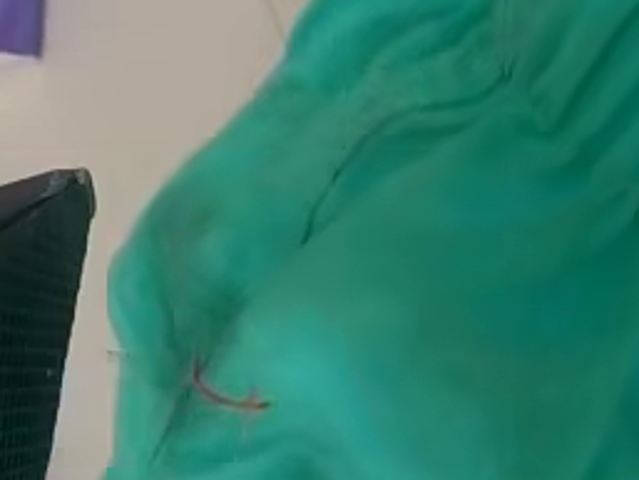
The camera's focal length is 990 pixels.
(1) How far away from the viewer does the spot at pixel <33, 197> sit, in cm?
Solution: around 9.1 cm
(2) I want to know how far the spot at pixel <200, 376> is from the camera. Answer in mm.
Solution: around 110 mm
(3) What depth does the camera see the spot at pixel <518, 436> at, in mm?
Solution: around 89 mm
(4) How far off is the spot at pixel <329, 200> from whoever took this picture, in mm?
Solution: around 105 mm
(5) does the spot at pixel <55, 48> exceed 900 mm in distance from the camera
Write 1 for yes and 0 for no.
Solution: 0
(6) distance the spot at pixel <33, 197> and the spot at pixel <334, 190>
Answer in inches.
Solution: around 1.2 in
